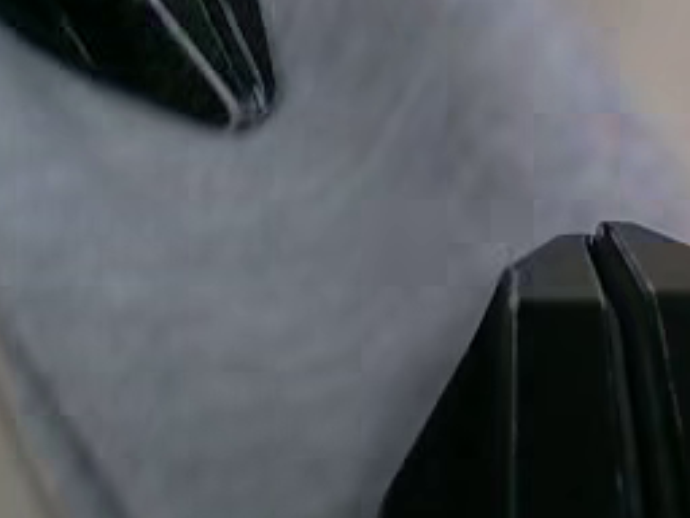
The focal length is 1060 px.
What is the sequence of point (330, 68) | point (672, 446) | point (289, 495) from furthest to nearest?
point (330, 68) → point (289, 495) → point (672, 446)

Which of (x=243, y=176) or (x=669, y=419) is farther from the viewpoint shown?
(x=243, y=176)

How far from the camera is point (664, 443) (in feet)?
0.198

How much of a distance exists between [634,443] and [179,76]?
8.1 centimetres

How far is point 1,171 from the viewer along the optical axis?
12.6 cm

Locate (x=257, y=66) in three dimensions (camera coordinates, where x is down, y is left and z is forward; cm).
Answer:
(-2.3, 1.0, 12.8)

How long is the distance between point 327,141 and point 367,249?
17 millimetres

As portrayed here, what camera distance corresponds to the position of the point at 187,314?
0.111m

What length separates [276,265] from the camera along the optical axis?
0.116 m

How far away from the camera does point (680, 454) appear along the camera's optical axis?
0.059 meters

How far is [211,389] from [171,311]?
0.46 inches

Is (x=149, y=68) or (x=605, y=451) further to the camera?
(x=149, y=68)

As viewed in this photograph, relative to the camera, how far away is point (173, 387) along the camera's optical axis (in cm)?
10.4

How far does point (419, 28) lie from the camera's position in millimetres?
127

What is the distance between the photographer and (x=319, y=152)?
0.125 metres

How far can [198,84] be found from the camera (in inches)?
4.93

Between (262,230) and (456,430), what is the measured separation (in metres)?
0.056

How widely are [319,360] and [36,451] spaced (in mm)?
27

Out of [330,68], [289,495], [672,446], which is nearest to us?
[672,446]

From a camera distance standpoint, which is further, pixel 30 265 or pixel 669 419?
pixel 30 265

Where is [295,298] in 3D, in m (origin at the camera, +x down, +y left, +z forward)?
(0.004, 0.005, 0.112)

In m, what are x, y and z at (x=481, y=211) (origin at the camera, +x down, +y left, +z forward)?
(-0.005, -0.015, 0.114)
